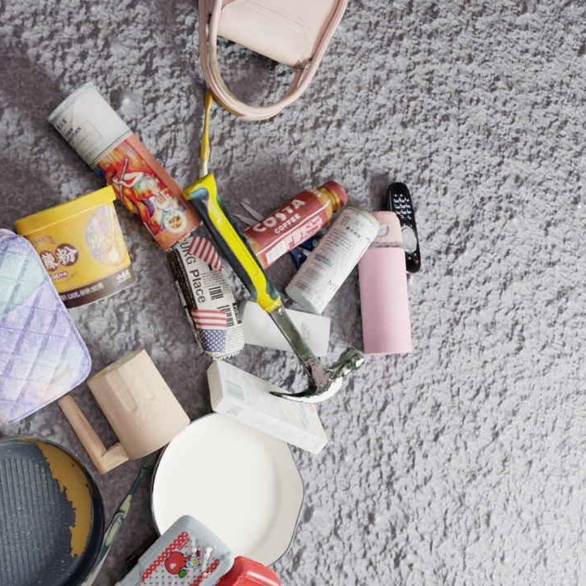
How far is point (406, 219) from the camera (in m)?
1.081
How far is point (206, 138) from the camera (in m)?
0.981
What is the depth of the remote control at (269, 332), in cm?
100.1
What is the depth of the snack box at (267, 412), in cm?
94.4
